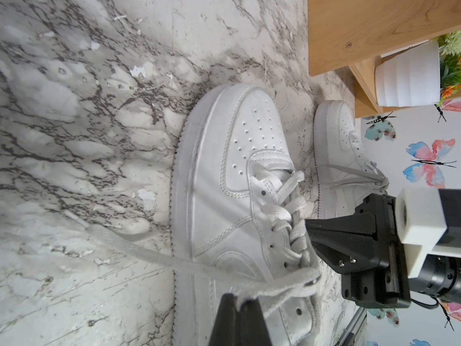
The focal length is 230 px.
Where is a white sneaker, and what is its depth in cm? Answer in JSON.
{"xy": [239, 229], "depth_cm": 15.9}
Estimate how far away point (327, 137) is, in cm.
42.3
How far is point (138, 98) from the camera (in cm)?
17.3
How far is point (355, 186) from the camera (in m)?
0.40
